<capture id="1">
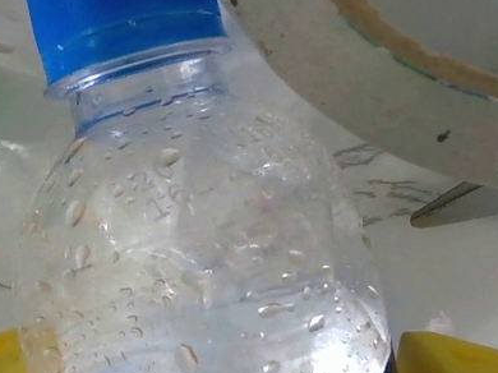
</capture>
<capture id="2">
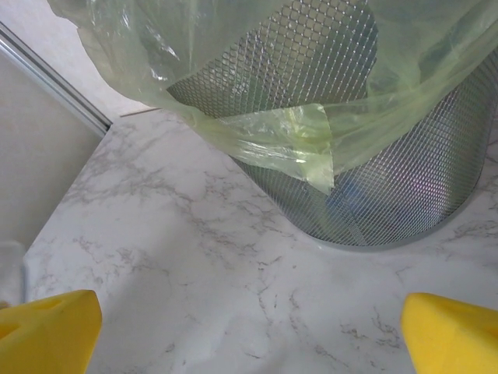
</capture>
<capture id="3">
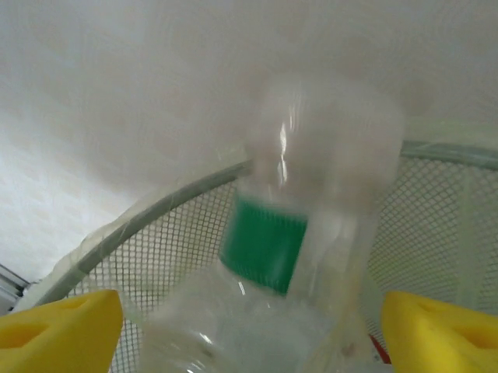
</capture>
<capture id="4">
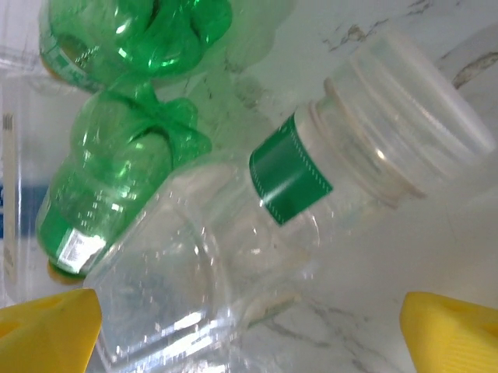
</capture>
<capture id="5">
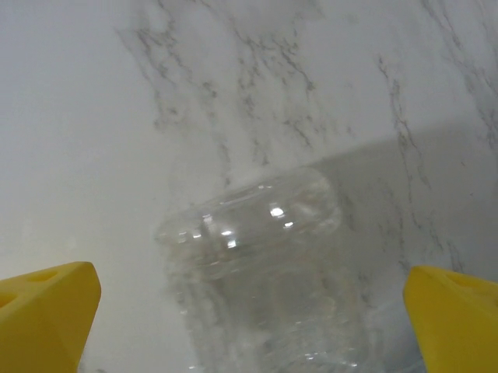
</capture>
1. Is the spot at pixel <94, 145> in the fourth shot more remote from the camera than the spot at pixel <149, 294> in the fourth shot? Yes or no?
yes
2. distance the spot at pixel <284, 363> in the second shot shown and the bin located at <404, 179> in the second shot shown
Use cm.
19.2 centimetres
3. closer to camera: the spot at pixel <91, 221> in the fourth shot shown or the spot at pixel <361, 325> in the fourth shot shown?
the spot at pixel <361, 325> in the fourth shot shown
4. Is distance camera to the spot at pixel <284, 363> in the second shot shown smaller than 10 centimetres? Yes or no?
no
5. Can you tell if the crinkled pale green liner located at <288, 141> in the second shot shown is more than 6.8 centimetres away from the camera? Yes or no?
yes
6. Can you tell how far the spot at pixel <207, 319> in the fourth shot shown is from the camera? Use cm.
9.3 centimetres
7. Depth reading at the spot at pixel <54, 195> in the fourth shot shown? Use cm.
15.2 centimetres
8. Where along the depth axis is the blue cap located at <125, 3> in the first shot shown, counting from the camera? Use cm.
6.8 centimetres
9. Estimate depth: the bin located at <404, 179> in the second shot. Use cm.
19.6 centimetres
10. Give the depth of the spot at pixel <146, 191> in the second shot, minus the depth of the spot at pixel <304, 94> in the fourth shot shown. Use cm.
40.4 centimetres
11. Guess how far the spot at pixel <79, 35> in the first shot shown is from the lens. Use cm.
6.9 centimetres
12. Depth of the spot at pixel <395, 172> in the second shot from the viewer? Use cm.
18.8 centimetres
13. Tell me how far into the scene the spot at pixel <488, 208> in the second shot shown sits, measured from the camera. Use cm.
26.5 centimetres
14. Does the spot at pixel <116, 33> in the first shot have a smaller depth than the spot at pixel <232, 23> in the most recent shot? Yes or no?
yes
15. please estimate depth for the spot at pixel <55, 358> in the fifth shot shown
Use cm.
7.7 centimetres
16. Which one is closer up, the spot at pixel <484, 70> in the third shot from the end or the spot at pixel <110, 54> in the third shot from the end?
the spot at pixel <484, 70> in the third shot from the end
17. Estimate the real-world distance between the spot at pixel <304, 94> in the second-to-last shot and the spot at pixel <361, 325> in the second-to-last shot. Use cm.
9.5 centimetres
